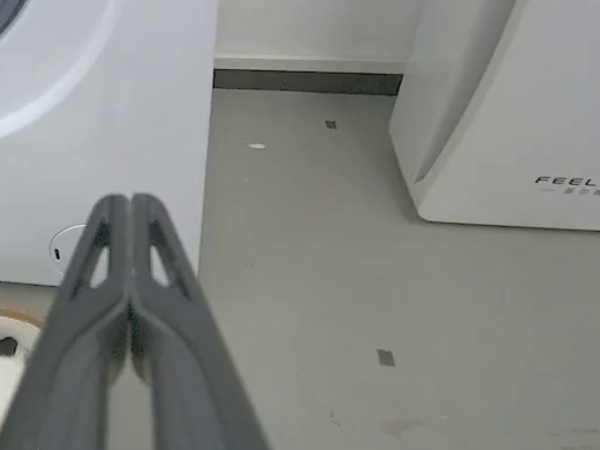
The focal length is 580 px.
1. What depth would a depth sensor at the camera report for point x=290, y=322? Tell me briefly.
Relative to the camera, point x=290, y=322 sits at a depth of 28.8 in.
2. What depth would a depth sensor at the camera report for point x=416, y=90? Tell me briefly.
Relative to the camera, point x=416, y=90 sits at a depth of 34.3 in.
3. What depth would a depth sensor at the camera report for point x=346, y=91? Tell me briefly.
Relative to the camera, point x=346, y=91 sits at a depth of 43.2 in.
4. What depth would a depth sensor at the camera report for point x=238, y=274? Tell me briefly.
Relative to the camera, point x=238, y=274 sits at a depth of 30.2 in.
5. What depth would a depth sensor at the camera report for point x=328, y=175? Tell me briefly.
Relative to the camera, point x=328, y=175 sits at a depth of 37.1 in.
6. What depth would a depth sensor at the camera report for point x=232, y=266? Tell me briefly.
Relative to the camera, point x=232, y=266 sits at a depth of 30.5 in.
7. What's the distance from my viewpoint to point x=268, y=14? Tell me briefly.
Point x=268, y=14 is at a depth of 38.3 in.
